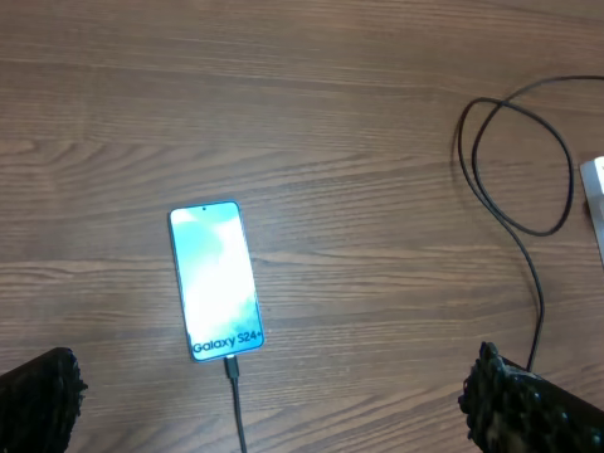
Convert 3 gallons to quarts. 12 quarts
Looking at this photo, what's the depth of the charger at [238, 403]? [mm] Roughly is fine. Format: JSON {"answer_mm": 407}
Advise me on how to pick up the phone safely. Unplug the cable gently by its connector first, then grip the phone by its side edges without pressing on the screen.
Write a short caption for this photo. Plugged-in phone on a wooden surface
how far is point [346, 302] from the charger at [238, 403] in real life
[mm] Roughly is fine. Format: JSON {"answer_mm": 159}
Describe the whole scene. A phone with a lit-up or glossy pale blue face lies on a brown wood-grain surface with a black cable plugged into its bottom end. Another stretch of black cable is looped on the right, near a pale object cut off by the edge of the photo. Dark, textured gripper fingers show at the lower left and lower right.
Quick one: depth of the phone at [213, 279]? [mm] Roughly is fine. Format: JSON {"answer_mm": 418}
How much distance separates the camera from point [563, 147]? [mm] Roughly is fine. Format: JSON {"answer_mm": 629}
